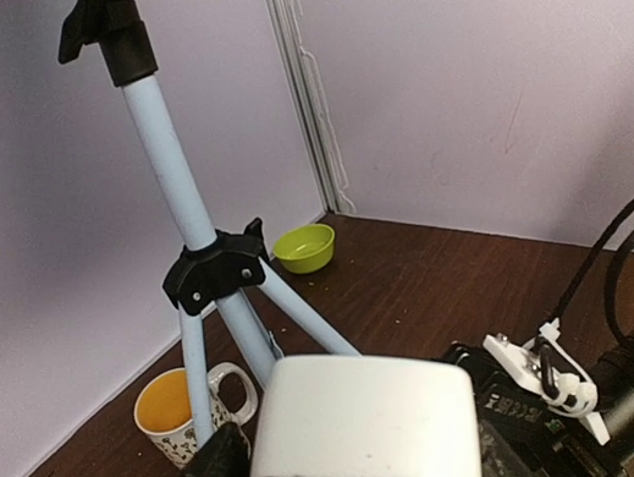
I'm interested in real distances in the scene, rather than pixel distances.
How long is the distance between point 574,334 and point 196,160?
0.64 meters

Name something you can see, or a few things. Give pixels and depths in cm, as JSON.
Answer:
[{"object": "metronome", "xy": [363, 422], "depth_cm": 6.0}, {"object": "tripod legs", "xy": [235, 318], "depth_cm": 24.8}]

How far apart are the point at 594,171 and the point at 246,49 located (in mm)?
664

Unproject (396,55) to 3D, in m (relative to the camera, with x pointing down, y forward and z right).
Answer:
(-0.328, 0.679, 0.139)

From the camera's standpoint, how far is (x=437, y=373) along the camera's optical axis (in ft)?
0.21

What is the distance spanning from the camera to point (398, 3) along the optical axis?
61.8 cm

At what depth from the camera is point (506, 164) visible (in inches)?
25.84

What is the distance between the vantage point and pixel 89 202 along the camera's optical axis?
54.6cm

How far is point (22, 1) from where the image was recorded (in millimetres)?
408

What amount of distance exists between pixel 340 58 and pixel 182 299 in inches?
26.44

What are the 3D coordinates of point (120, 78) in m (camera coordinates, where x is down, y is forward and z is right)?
(-0.076, 0.173, -0.096)

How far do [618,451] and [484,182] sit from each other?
62.0cm

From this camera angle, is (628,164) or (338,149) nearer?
(628,164)

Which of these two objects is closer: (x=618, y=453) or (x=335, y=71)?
(x=618, y=453)

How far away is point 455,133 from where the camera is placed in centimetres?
69.1

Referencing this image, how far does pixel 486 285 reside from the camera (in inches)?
22.34

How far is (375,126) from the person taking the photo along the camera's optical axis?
0.79 m

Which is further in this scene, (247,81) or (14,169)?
(247,81)
